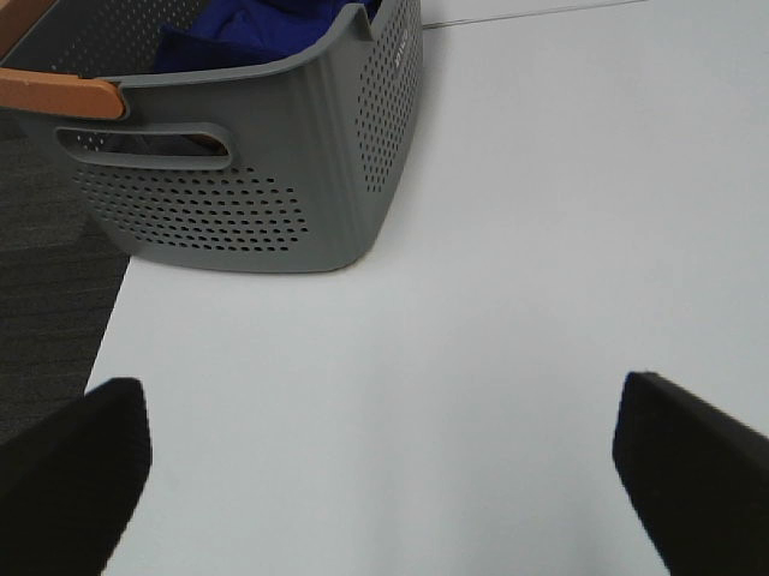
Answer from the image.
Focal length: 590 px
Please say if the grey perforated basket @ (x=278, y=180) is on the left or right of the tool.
Left.
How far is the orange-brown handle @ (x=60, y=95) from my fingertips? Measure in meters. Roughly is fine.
0.32 m.
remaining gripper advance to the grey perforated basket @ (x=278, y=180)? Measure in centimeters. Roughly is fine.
28 cm.
